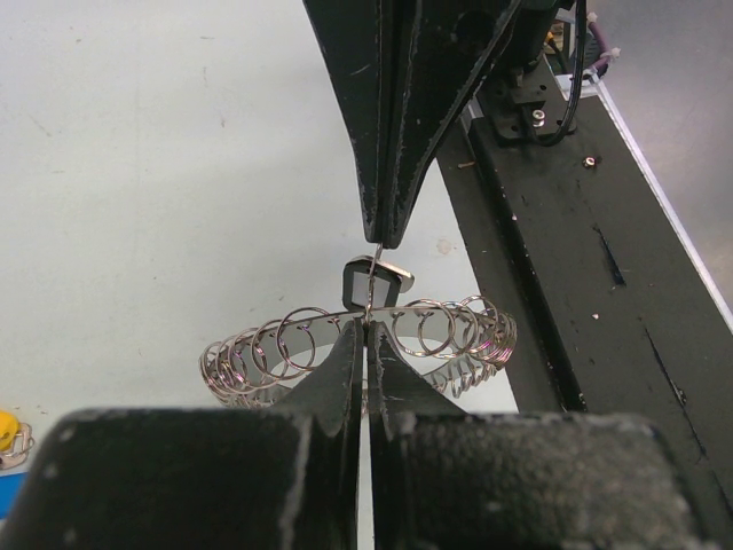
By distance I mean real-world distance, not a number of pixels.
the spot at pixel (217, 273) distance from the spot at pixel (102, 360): 88 millimeters
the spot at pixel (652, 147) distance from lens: 369 millimeters
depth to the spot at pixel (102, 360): 278 millimeters
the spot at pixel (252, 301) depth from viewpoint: 299 millimeters
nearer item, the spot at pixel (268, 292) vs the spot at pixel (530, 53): the spot at pixel (268, 292)
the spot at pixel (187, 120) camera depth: 360 millimeters
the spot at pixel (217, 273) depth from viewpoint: 306 millimeters
